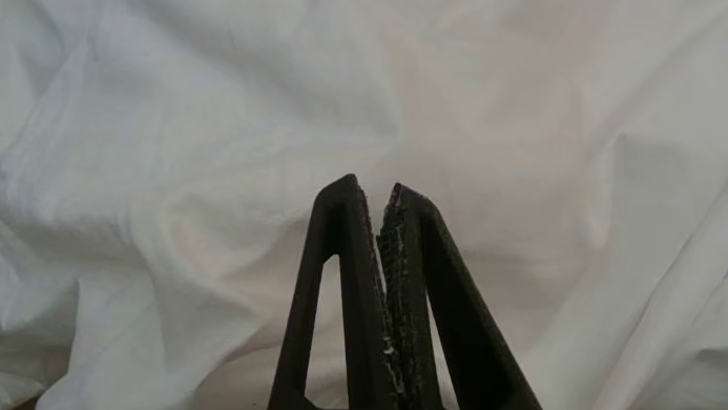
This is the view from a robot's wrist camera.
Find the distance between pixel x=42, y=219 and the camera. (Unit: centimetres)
About 20.6 centimetres

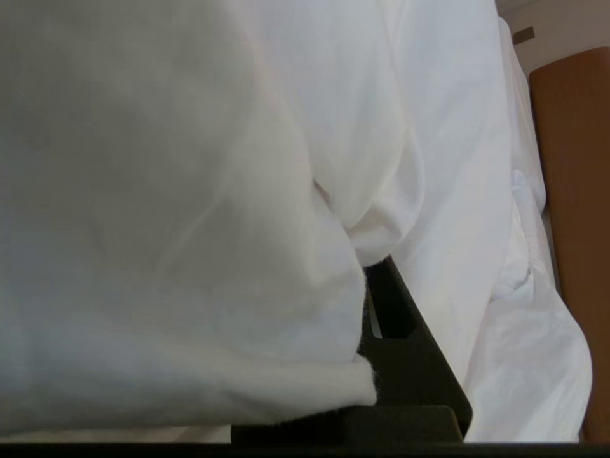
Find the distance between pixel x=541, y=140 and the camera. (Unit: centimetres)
About 146.4 centimetres

